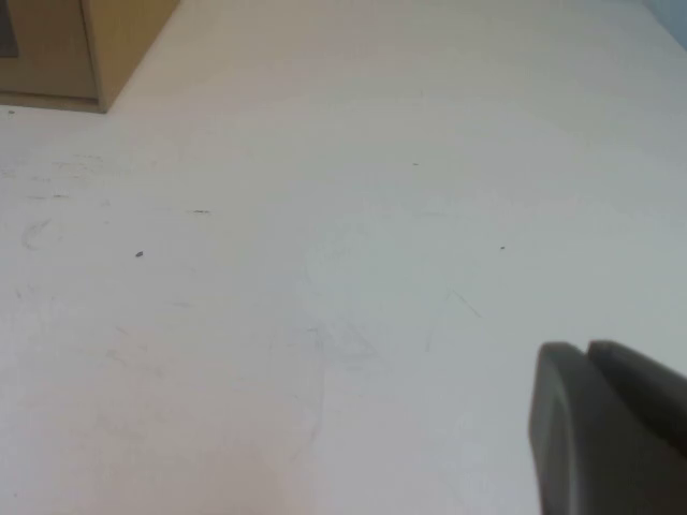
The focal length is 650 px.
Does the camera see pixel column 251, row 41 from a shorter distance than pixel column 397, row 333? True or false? false
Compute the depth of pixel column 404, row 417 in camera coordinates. approximately 26.9 cm
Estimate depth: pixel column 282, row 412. approximately 26.7 cm
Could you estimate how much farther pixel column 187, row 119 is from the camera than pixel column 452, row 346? approximately 14.3 cm
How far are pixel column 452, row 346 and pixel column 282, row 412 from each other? approximately 8.7 cm
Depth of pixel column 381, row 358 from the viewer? approximately 29.2 cm
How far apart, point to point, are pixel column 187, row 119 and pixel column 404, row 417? approximately 27.2 cm
